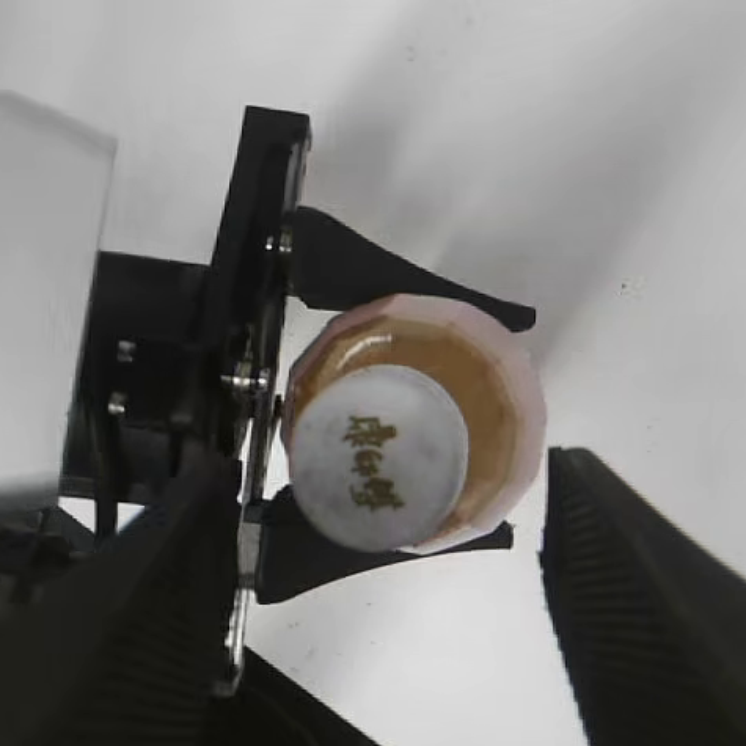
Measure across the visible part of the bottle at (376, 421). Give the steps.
True size ≈ 5.7 cm
Opposite edges: (285, 417), (544, 431)
Size in pixels = sqrt((544 - 285)^2 + (431 - 417)^2) = 259 px
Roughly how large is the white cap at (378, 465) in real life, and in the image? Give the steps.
True size ≈ 2.8 cm
Opposite edges: (378, 366), (378, 550)
Size in pixels = 550 - 366 = 184 px
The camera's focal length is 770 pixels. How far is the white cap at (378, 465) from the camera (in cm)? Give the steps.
Depth = focal length * true size / size in pixels = 770 * 2.8 / 184 = 11.7 cm
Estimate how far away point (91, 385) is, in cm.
17.2
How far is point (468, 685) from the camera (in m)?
0.35
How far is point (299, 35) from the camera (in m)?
0.35
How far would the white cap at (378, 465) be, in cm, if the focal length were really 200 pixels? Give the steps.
Depth = focal length * true size / size in pixels = 200 * 2.8 / 184 = 3.0 cm
